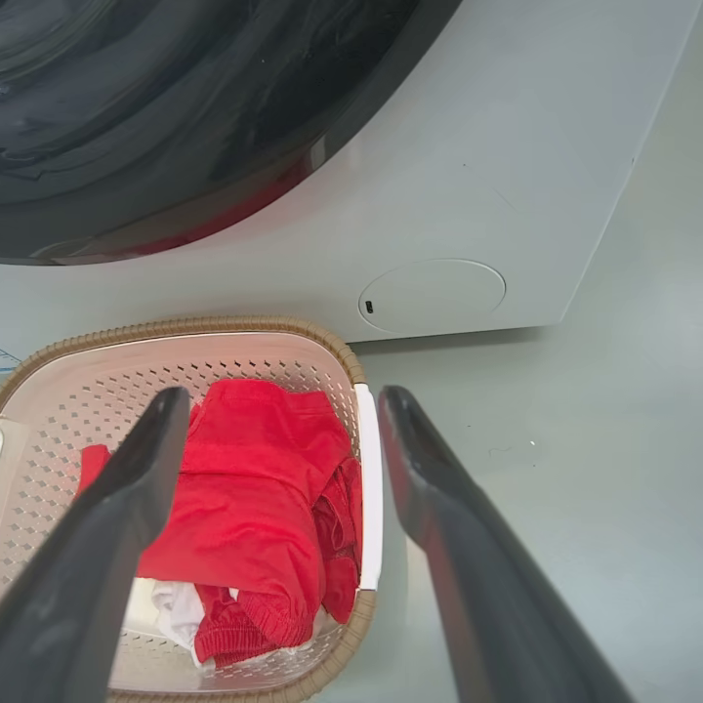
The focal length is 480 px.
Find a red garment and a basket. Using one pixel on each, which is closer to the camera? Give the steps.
Red garment: pixel (258, 538), depth: about 28.0 cm
Basket: pixel (71, 398), depth: about 39.8 cm
Depths: 28.0 < 39.8
Answer: red garment
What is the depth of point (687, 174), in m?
0.440
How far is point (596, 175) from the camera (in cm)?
28.5
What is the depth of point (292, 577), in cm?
26.4
